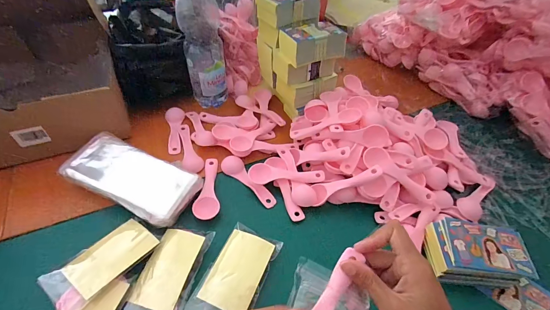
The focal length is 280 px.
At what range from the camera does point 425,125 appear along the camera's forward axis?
46.1 centimetres

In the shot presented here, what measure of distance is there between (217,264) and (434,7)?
0.583 metres

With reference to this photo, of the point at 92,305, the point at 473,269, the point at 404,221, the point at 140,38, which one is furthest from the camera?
the point at 140,38

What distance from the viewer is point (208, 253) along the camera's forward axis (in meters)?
0.344

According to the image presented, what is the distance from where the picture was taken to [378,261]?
25.4cm

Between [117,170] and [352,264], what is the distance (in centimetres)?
33.5

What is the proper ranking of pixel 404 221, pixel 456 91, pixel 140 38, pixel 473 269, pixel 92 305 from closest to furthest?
pixel 92 305 → pixel 473 269 → pixel 404 221 → pixel 140 38 → pixel 456 91

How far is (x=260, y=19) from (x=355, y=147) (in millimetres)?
280

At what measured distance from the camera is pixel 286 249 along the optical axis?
37.5 centimetres

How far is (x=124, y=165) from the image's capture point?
39.9cm

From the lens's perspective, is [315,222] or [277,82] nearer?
[315,222]

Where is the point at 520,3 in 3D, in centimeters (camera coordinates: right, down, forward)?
(38.0, -23.4, 45.0)

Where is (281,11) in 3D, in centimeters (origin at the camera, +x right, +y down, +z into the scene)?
(1.0, -22.7, 44.9)

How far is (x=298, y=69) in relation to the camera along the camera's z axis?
1.534ft

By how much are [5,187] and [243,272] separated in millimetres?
376

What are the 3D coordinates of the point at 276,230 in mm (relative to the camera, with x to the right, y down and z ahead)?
(2, 104, 388)

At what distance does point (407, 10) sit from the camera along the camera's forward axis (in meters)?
0.587

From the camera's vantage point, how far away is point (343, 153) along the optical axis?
416 millimetres

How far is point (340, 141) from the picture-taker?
449 millimetres

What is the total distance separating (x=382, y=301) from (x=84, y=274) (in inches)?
11.96

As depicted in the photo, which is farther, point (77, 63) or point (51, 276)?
point (77, 63)

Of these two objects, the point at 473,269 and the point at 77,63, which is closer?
the point at 473,269

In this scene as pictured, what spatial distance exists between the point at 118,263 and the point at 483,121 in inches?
25.65
